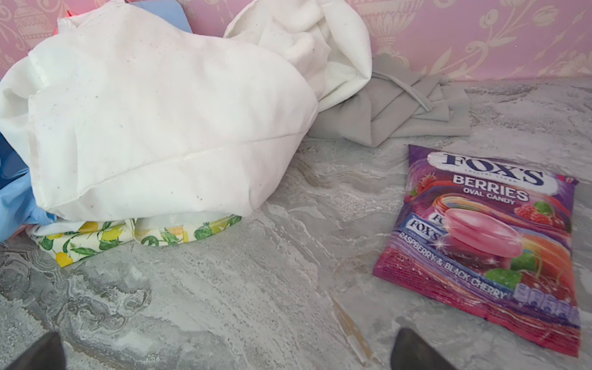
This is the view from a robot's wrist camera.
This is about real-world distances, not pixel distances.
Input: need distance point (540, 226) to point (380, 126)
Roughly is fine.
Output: 17 cm
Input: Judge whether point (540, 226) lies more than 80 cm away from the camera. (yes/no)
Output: no
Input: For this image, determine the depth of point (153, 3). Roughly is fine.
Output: 42 cm
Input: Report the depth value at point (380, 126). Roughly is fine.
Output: 42 cm
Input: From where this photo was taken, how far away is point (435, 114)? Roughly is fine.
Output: 43 cm
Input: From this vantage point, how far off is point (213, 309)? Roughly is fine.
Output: 31 cm
